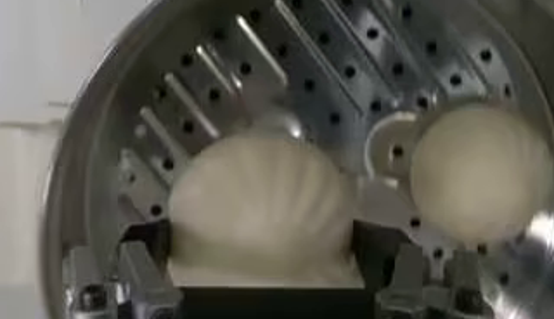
The surface at <416, 234> appears at a camera distance of thirty-five centimetres.
The estimated depth of the surface at <485, 110> from the camera is thirty-two centimetres.
Measured in 3D, the distance from the surface at <485, 110> to the surface at <179, 2> is eighteen centimetres.
In camera coordinates, the surface at <390, 219> has a depth of thirty-five centimetres.
The scene depth at the surface at <411, 196> is thirty-five centimetres.
Checking the surface at <250, 80> against the surface at <179, 2>, the one with less depth is the surface at <179, 2>.
The surface at <419, 73> appears at a camera distance of thirty-three centimetres.
Measured in 3D, the distance from the surface at <419, 73> to the surface at <411, 196> is seven centimetres.
